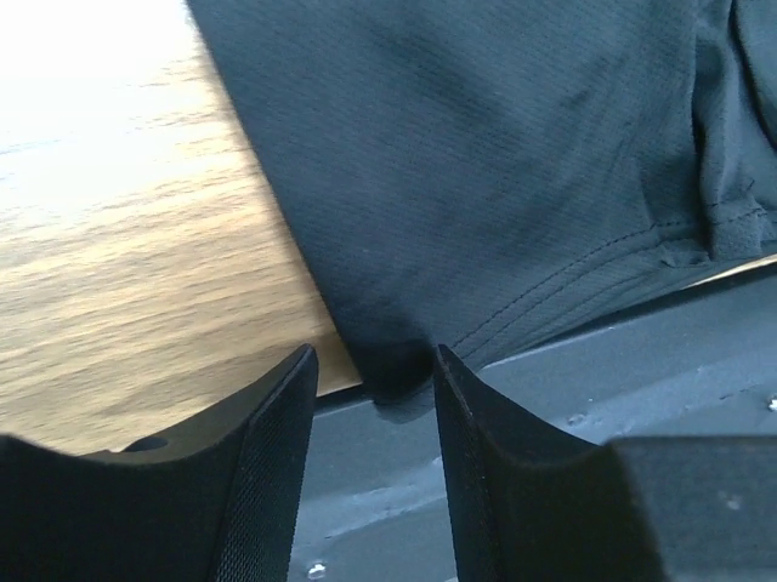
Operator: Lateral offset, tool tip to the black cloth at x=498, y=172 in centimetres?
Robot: 3.8 cm right
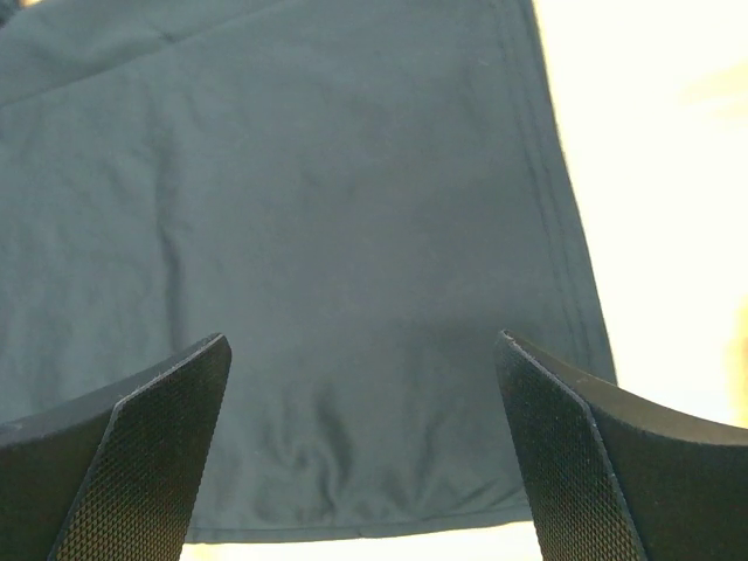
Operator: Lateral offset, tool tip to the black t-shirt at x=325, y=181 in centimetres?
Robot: 2.5 cm left
